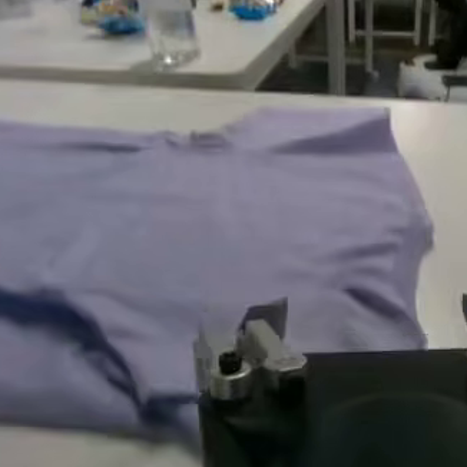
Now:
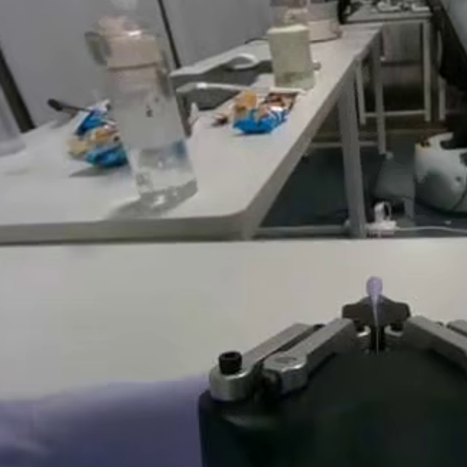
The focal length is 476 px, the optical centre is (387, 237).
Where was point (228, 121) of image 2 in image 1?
[224, 7]
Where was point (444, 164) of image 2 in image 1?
[426, 83]
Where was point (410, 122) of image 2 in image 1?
[398, 44]
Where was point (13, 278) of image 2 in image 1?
[57, 102]
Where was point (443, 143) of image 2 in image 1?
[426, 64]
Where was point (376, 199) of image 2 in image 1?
hidden
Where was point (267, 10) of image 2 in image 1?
out of view
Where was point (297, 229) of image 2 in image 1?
hidden
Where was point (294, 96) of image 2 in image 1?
out of view
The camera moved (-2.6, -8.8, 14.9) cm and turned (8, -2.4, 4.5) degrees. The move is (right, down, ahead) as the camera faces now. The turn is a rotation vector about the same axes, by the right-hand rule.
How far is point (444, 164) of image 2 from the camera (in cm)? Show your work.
Same point in image 1: (426, 83)
Lens distortion: small
Without the rotation = (426, 83) rotated by (-8, 2.4, -4.5) degrees = (435, 150)
Parallax in y = 150 - 164 = -14 px
Pixels from centre = 150 - 237 = -87 px
Depth = (focal length * move down - pixels from centre * move ahead) / parallax = (476 * (-8.8) - (-87) * 14.9) / (-14) = (-4188.8 - (-1296.3)) / (-14) = -2892.5 / (-14) = 206.6 cm
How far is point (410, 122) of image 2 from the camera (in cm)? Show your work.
Same point in image 1: (398, 44)
Lens distortion: small
Without the rotation = (398, 44) rotated by (-8, 2.4, -4.5) degrees = (405, 116)
Parallax in y = 116 - 122 = -6 px, too small to triangulate
Estimated depth ≈ 348.7 cm
